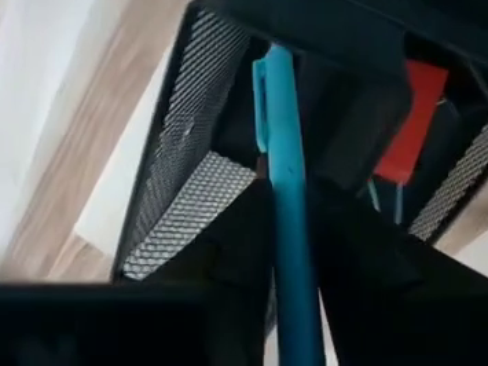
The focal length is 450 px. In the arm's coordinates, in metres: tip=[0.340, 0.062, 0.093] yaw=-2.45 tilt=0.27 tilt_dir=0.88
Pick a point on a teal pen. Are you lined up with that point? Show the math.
Teal pen: at (278, 132)
Going straight down, the gripper lands at: (294, 200)
Error right in the image ≈ -0.004 m
Error up in the image ≈ 0.020 m
Image right, in the arm's axes = (cos(yaw), sin(yaw)) = (cos(-2.45), sin(-2.45)) = (-0.770, -0.638)
Image up, in the arm's axes = (-sin(yaw), cos(yaw)) = (0.638, -0.770)
Move = error right × image right + error up × image up = -0.004 × (-0.770, -0.638) + 0.020 × (0.638, -0.770) = (0.016, -0.013) m
New position = tip + move = (0.340, 0.062) + (0.016, -0.013) = (0.356, 0.049) m
Distance to move = √(0.016² + (-0.013)²) = 0.021 m
Lined up (within 0.02 m)? 0.021 ≥ 0.02, so no
